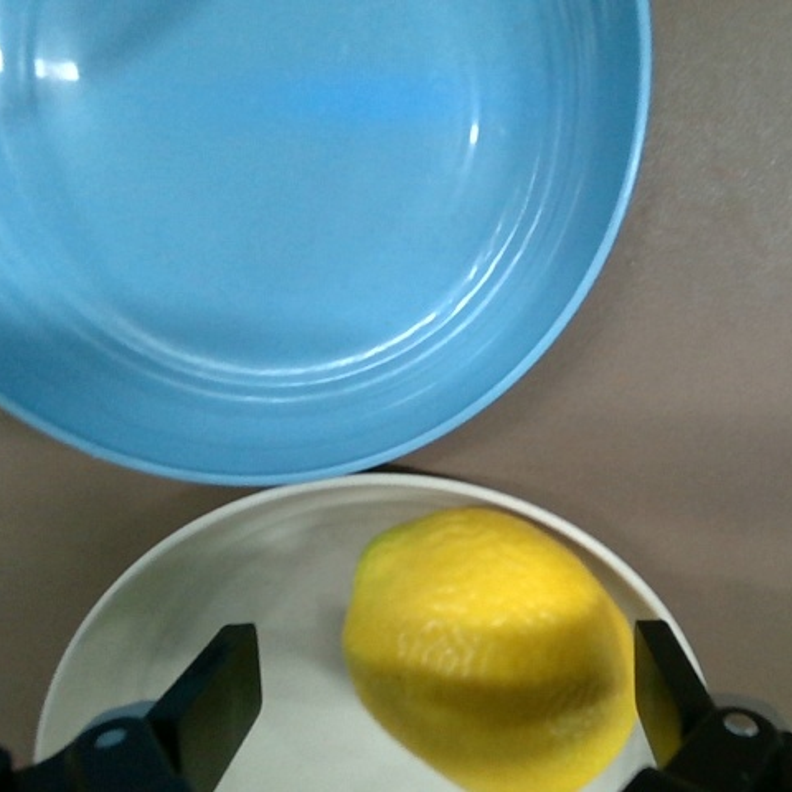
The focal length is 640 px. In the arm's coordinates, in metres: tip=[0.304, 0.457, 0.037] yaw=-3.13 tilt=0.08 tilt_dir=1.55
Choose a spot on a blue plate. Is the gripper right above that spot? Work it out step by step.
Blue plate: pixel (273, 238)
Where the gripper would land: (448, 630)
Gap right in the image ~ -0.047 m
Gap up in the image ~ 0.101 m
Image right, in the arm's axes = (cos(yaw), sin(yaw)) = (cos(-3.13), sin(-3.13)) = (-1.000, -0.012)
Image up, in the arm's axes = (-sin(yaw), cos(yaw)) = (0.012, -1.000)
Move = gap right * image right + gap up * image up = -0.047 * (-1.000, -0.012) + 0.101 * (0.012, -1.000) = (0.048, -0.100) m
Goal = tip + move = (0.304, 0.457) + (0.048, -0.100) = (0.352, 0.357) m
Distance to move = sqrt(0.048**2 + (-0.100)**2) = 0.111 m
Lined up (within 0.02 m)? 0.111 >= 0.02, so no
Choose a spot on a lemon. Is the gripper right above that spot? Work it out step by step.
Lemon: pixel (489, 647)
Where the gripper would land: (448, 630)
Gap right in the image ~ 0.010 m
Gap up in the image ~ 0.001 m
Image right, in the arm's axes = (cos(yaw), sin(yaw)) = (cos(-3.13), sin(-3.13)) = (-1.000, -0.012)
Image up, in the arm's axes = (-sin(yaw), cos(yaw)) = (0.012, -1.000)
Move = gap right * image right + gap up * image up = 0.010 * (-1.000, -0.012) + 0.001 * (0.012, -1.000) = (-0.010, -0.001) m
Goal = tip + move = (0.304, 0.457) + (-0.010, -0.001) = (0.294, 0.456) m
Distance to move = sqrt((-0.010)**2 + (-0.001)**2) = 0.010 m
Lined up (within 0.02 m)? 0.010 < 0.02, so yes
